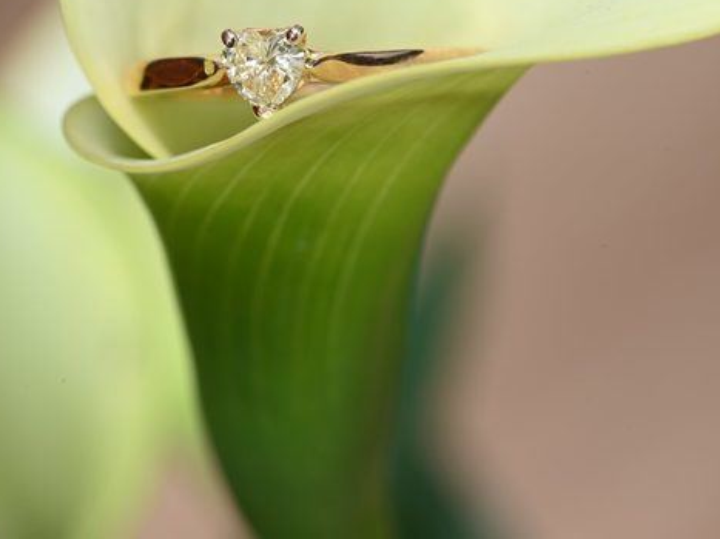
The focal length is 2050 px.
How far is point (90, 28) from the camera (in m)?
0.117
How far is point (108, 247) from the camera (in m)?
0.160
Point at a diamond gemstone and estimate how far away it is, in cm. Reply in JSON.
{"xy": [265, 66], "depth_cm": 12.4}
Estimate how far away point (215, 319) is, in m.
0.122
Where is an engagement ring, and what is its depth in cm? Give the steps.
Location: (278, 65)
Edge pixels: (142, 74), (472, 53)
Apparent size = √((472 − 142)² + (74 − 53)²) = 331 px
True size ≈ 2.0 cm
Distance = focal length × true size ÷ apparent size = 2050 × 2.0 ÷ 331 = 12.4 cm
